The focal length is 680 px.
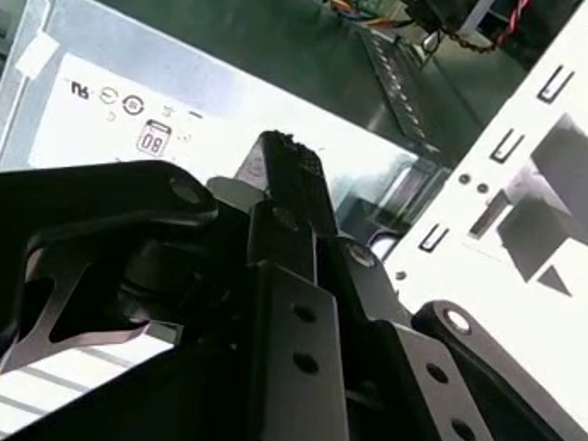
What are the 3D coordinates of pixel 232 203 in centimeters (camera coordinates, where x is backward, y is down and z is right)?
(-12.7, -0.3, -1.2)

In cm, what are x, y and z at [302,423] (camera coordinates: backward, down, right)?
(-7.2, 2.1, 0.1)

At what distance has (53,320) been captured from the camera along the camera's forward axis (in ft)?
0.34

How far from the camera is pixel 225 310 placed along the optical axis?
0.10 meters

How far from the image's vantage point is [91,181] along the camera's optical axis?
0.338 ft

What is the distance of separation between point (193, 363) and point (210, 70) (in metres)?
0.14

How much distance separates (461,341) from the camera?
0.11m

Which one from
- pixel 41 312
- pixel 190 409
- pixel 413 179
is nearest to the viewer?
pixel 190 409

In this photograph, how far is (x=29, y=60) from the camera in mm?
201

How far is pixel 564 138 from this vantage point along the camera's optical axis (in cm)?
39.7

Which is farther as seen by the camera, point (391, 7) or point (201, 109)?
point (391, 7)

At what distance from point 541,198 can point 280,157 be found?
30.6cm

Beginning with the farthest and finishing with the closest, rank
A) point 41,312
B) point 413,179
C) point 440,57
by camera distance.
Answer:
point 440,57 → point 413,179 → point 41,312

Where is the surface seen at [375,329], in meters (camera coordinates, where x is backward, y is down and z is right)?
(-0.101, 0.016, 0.012)

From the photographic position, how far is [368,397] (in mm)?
94

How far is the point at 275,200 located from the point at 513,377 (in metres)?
0.05

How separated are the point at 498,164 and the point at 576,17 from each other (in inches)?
1.82

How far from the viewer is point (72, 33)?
0.20m

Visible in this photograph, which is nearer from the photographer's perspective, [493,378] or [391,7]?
[493,378]

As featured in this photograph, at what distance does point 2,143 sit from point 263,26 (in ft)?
0.36

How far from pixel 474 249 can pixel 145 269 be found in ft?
1.19

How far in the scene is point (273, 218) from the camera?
0.12 meters
